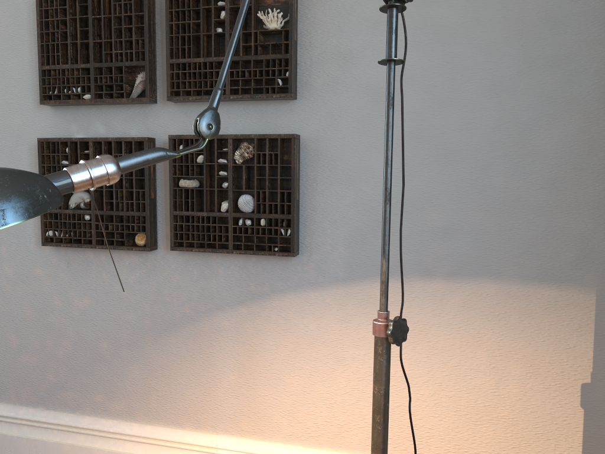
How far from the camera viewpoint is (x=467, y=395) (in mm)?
1714

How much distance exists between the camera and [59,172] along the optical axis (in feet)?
2.03

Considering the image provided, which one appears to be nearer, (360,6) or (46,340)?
(360,6)

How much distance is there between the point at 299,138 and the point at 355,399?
0.92 m

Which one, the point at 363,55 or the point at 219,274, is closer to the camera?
the point at 363,55

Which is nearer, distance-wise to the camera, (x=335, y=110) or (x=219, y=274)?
(x=335, y=110)

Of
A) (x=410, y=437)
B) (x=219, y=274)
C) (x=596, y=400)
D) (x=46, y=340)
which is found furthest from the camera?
(x=46, y=340)

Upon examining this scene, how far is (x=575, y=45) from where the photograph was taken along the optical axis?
1592mm

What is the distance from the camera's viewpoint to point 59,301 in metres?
2.09

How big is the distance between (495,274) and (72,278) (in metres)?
1.58

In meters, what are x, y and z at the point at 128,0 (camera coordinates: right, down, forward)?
(-0.63, -0.81, 1.91)

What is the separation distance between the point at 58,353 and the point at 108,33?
126cm

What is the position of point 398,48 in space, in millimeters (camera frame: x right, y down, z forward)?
(316, -576, 1722)

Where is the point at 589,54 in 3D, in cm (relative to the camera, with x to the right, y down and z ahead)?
(87, -51, 158)

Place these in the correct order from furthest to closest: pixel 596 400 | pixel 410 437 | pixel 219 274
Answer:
pixel 219 274 > pixel 410 437 > pixel 596 400

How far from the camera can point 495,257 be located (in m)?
1.67

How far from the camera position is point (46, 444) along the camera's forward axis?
208 cm

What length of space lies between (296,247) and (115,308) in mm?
779

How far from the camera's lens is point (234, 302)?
190 cm

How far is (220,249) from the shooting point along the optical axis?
185cm

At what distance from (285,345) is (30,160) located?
1.26 metres

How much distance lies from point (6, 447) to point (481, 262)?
6.54ft

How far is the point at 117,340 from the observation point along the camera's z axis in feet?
6.66
